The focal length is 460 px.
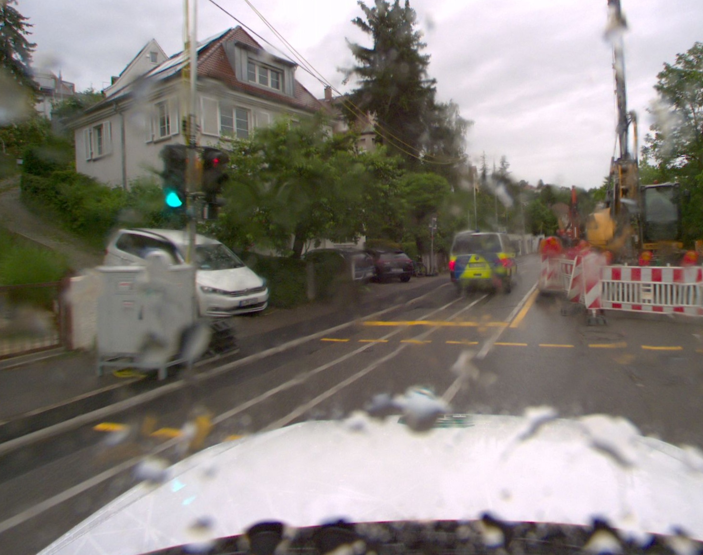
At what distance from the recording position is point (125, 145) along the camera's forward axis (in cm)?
2267

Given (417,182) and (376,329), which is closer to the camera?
(376,329)

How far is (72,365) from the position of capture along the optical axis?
7470 mm

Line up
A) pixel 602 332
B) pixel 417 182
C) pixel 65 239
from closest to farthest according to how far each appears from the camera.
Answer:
1. pixel 602 332
2. pixel 65 239
3. pixel 417 182

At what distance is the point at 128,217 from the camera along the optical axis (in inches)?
642

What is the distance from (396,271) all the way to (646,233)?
32.6ft

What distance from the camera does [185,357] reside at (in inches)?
257

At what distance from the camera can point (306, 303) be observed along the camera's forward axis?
12887 mm

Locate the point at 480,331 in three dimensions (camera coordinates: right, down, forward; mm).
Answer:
(2293, 929, 7915)

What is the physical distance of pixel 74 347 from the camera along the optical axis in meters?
7.70

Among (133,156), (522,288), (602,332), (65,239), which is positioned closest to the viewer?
(602,332)

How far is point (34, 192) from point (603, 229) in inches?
880

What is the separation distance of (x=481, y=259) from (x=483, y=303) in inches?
87.9

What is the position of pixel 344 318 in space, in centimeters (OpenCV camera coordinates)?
(-6, 85, 1028)

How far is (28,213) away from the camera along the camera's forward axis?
70.1 feet

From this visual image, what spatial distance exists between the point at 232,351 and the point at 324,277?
21.9 ft

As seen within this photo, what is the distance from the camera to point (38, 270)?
1017cm

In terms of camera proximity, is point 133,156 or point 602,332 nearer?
point 602,332

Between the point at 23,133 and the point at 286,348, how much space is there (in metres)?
46.2

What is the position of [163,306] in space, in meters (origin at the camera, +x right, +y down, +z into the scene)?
(-2.16, 0.31, 6.07)

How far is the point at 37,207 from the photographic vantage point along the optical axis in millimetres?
21062

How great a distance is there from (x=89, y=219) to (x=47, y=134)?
33.3 m

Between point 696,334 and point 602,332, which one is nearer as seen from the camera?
point 696,334
